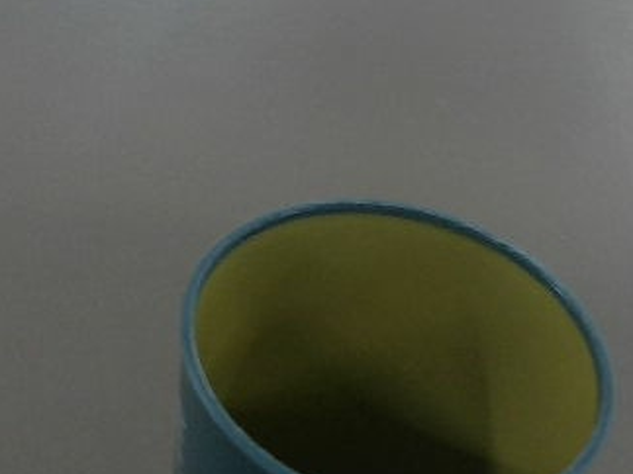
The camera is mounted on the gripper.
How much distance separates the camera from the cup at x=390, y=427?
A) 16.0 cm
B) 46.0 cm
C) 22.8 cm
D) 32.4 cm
C
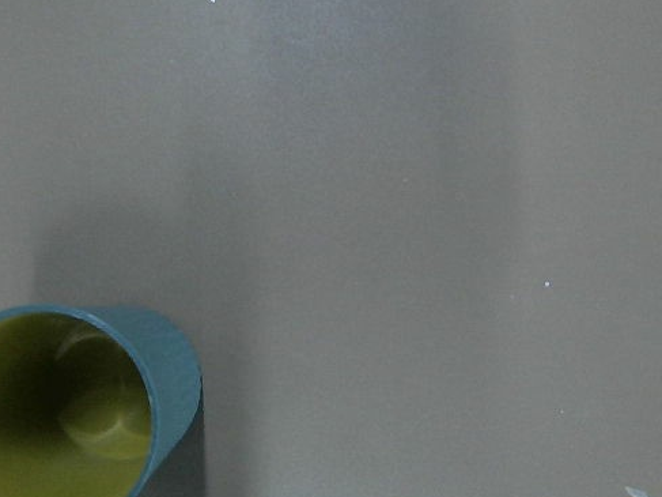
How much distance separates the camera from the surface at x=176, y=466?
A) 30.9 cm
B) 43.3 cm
A
